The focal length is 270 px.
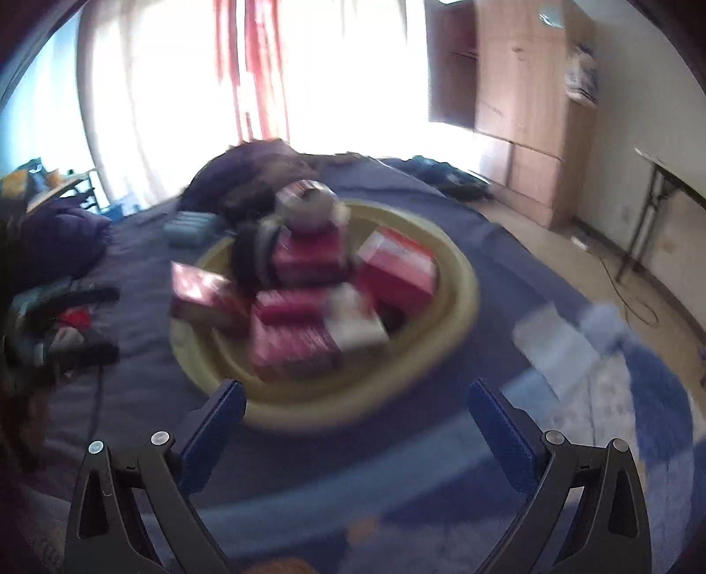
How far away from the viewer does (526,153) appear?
1285mm

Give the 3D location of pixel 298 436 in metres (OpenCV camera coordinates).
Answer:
(-0.044, 0.103, 0.184)

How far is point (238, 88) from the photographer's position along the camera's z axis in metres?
1.047

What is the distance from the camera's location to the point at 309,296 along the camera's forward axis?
0.624 feet

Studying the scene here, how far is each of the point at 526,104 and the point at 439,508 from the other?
1.919 m

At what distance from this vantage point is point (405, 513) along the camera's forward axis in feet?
0.446

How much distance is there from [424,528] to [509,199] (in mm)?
1970

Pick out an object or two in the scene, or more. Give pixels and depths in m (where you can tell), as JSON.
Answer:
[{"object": "yellow oval basin", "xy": [463, 283]}, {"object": "light blue box", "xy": [190, 228], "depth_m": 0.399}, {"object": "wooden wardrobe", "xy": [521, 97], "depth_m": 1.086}]

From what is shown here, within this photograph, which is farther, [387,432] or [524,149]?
[524,149]

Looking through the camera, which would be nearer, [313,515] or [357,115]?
[313,515]

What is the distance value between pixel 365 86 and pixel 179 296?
6.229ft

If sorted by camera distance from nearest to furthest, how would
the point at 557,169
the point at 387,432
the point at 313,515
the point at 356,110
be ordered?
the point at 313,515 < the point at 387,432 < the point at 557,169 < the point at 356,110

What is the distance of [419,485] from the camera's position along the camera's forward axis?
0.151 metres

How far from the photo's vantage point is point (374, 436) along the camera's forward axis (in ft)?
0.599

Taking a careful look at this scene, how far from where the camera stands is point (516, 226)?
4.534 feet

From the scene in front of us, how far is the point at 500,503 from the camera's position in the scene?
0.128 metres

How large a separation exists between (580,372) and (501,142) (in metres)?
1.867

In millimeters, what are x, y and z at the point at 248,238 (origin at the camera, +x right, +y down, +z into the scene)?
(-115, -67, 266)
